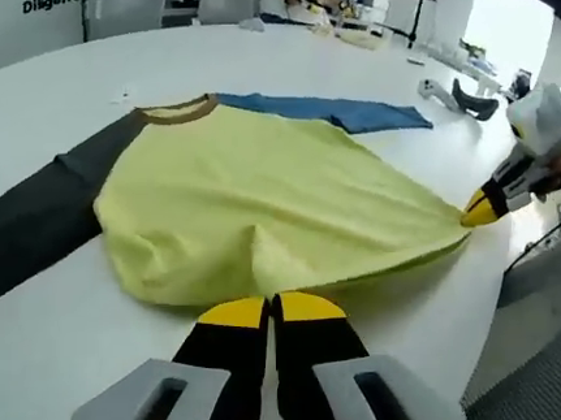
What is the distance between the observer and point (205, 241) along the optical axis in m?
0.222

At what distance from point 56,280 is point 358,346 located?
21.7 centimetres

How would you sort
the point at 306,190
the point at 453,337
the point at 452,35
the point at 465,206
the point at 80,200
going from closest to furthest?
the point at 453,337 → the point at 80,200 → the point at 306,190 → the point at 465,206 → the point at 452,35

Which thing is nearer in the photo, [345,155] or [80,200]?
[80,200]

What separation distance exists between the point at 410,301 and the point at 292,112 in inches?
12.66

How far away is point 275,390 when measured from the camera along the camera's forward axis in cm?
15.1

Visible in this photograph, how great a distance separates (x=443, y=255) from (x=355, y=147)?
189 mm

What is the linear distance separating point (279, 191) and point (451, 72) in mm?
1564

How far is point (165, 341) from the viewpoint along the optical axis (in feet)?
0.521

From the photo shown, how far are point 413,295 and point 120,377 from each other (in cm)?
23.6

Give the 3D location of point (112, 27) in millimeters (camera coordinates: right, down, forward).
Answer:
(-1104, -1161, 1267)

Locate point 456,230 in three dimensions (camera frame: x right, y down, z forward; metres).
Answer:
(0.211, 0.033, 0.285)

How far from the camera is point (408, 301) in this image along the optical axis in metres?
0.214

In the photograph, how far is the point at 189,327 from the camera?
0.170 metres

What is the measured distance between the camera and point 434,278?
0.766ft

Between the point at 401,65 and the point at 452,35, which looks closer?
the point at 401,65

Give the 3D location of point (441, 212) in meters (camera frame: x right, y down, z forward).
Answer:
(0.201, 0.010, 0.303)

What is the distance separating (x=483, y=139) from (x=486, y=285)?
0.482 metres

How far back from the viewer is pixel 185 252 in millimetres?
209

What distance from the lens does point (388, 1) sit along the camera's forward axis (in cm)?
359.3

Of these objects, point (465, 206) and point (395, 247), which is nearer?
point (395, 247)

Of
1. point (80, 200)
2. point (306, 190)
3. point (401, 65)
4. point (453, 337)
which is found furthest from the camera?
point (401, 65)

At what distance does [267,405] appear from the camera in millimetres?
144
